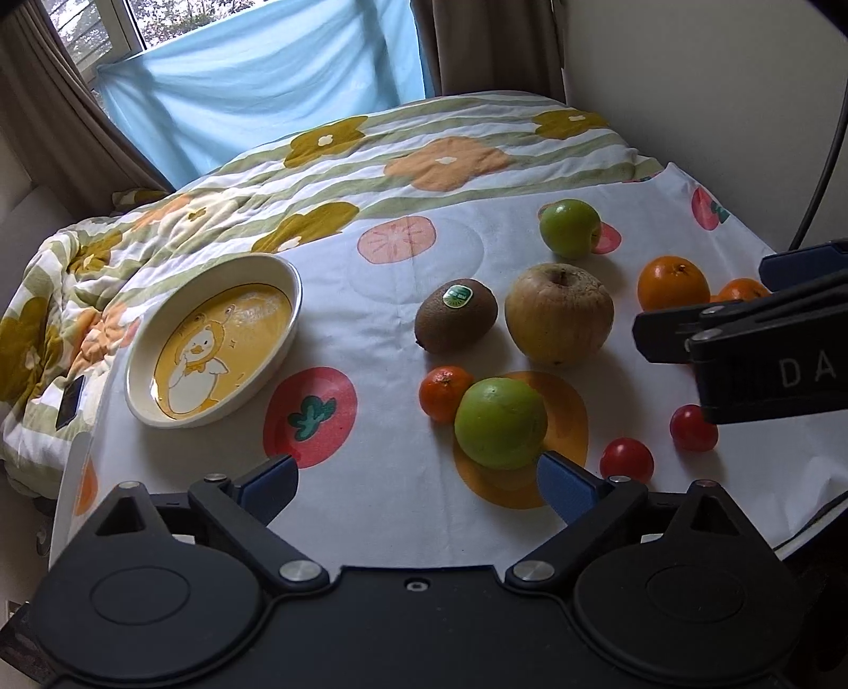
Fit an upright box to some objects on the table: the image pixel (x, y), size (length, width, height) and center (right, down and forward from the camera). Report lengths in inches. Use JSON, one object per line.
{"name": "green apple", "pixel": [500, 423], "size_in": [1.9, 1.8, 1.7], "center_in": [1.8, 2.0, 8.7]}
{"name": "brown kiwi", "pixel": [459, 312], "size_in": [2.4, 1.5, 1.5], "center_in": [0.9, -0.6, 11.2]}

